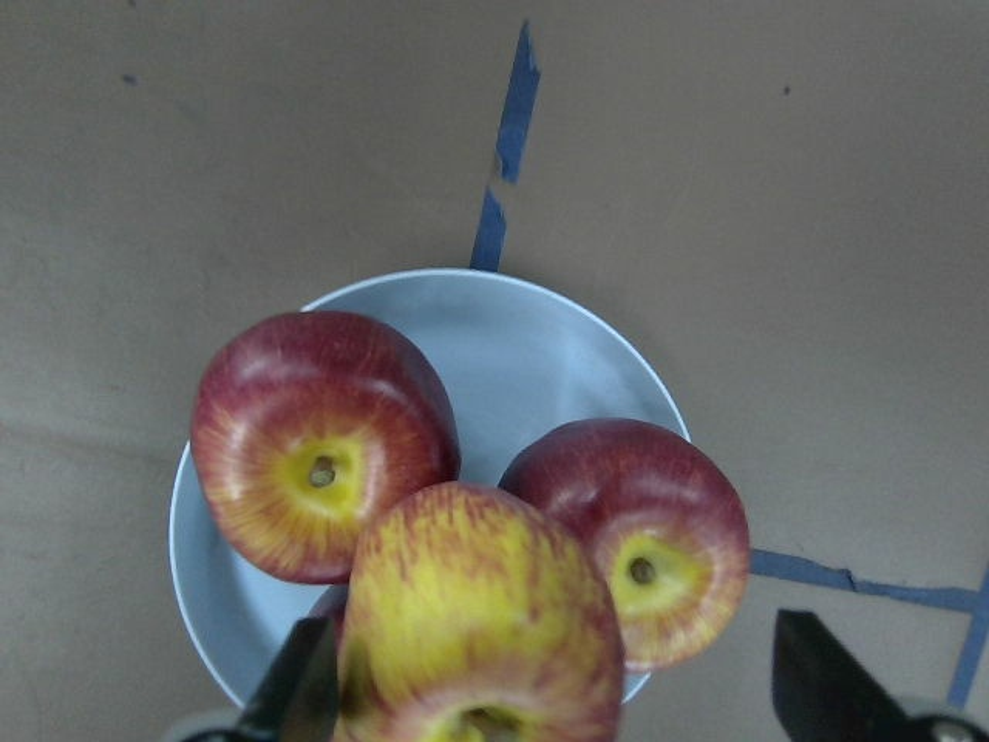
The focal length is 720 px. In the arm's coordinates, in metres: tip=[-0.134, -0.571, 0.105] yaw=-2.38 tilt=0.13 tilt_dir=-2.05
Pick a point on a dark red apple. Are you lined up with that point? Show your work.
Dark red apple: pixel (657, 513)
Going straight down, the gripper lands at: (551, 631)
Gap right in the picture ≈ 0.038 m
Gap up in the picture ≈ 0.015 m
Picture right, in the arm's axes = (cos(yaw), sin(yaw)) = (cos(-2.38), sin(-2.38)) = (-0.724, -0.690)
Picture up, in the arm's axes = (-sin(yaw), cos(yaw)) = (0.690, -0.724)
Move = gap right · picture right + gap up · picture up = 0.038 · (-0.724, -0.690) + 0.015 · (0.690, -0.724) = (-0.017, -0.037) m
New position = tip + move = (-0.134, -0.571) + (-0.017, -0.037) = (-0.151, -0.608) m
Length of the move = √((-0.017)² + (-0.037)²) = 0.041 m
Lined up (within 0.02 m)? 0.041 ≥ 0.02, so no
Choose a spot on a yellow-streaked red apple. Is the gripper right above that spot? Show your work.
Yellow-streaked red apple: pixel (482, 637)
Going straight down, the gripper lands at: (551, 631)
Gap right in the picture ≈ -0.016 m
Gap up in the picture ≈ 0.009 m
Picture right, in the arm's axes = (cos(yaw), sin(yaw)) = (cos(-2.38), sin(-2.38)) = (-0.724, -0.690)
Picture up, in the arm's axes = (-sin(yaw), cos(yaw)) = (0.690, -0.724)
Move = gap right · picture right + gap up · picture up = -0.016 · (-0.724, -0.690) + 0.009 · (0.690, -0.724) = (0.018, 0.005) m
New position = tip + move = (-0.134, -0.571) + (0.018, 0.005) = (-0.116, -0.566) m
Length of the move = √(0.018² + 0.005²) = 0.019 m
Lined up (within 0.02 m)? 0.019 < 0.02, so yes
